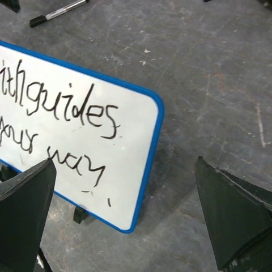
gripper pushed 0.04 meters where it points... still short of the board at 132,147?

yes

